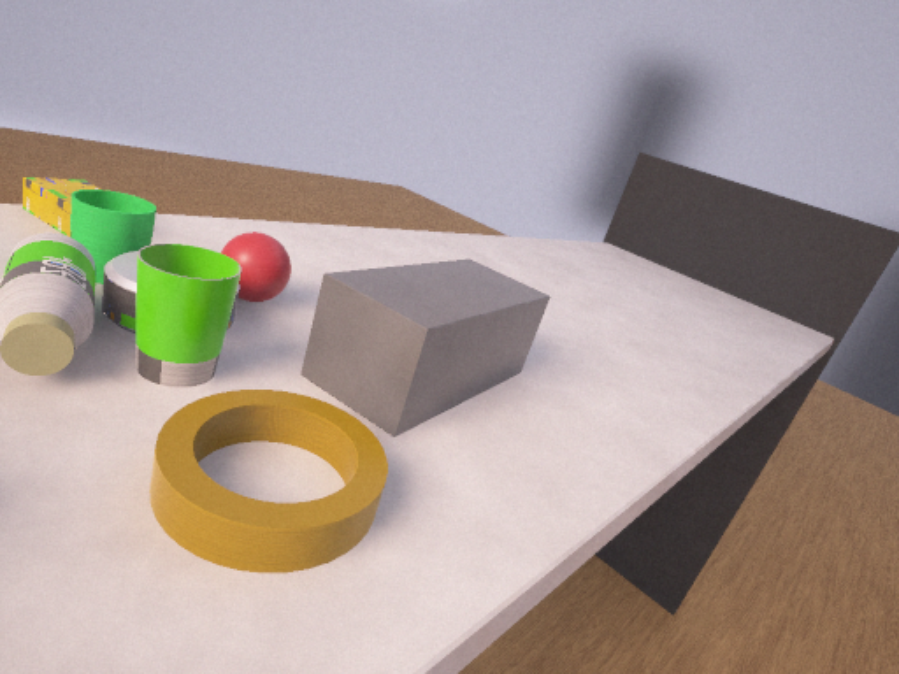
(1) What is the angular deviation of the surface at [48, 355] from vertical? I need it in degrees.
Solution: 0
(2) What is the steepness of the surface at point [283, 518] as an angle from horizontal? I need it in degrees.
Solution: 1
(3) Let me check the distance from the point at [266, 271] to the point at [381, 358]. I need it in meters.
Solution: 0.16
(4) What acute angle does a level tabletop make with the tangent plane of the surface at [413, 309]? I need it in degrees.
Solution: 1
